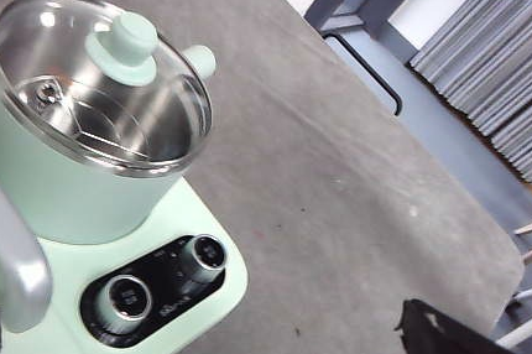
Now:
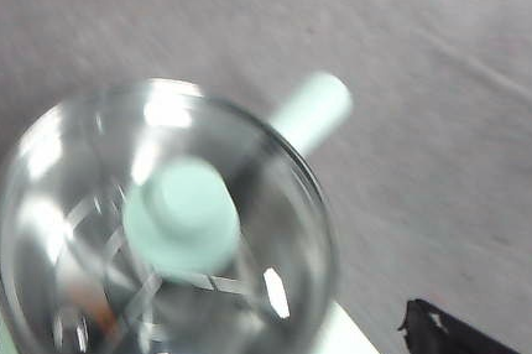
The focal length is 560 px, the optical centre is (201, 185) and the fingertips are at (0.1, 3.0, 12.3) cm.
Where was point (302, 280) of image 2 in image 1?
[185, 135]
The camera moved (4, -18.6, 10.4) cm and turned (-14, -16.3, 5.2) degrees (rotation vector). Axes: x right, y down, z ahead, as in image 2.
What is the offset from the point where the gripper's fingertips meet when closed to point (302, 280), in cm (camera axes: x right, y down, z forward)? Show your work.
Match in image 1: (185, 135)
Lens distortion: small
With the camera's turn undone = (185, 135) rotated by (14, 16.3, -5.2) degrees = (340, -20)
Parallax in y = -20 - 280 = -300 px
Pixels from centre = -20 - 185 = -205 px
Depth = (focal length * move down - pixels from centre * move ahead) / parallax = (560 * (-18.6) - (-205) * 10.4) / (-300) = (-10416 - (-2132)) / (-300) = -8284 / (-300) = 27.6 cm
Right of the camera = (x - centre x) * depth / focal length = (302 - 201) * 27.6 / 560 = 5.0 cm
Down from the camera = (y - centre y) * depth / focal length = (280 - 185) * 27.6 / 560 = 4.7 cm
From the fingertips = (right, down, depth) - fingertips = (5.0, 4.7, 27.6) - (0.1, 3.0, 12.3) = (4.9, 1.7, 15.3) cm
If I closed now, would that point be between the fingertips? no
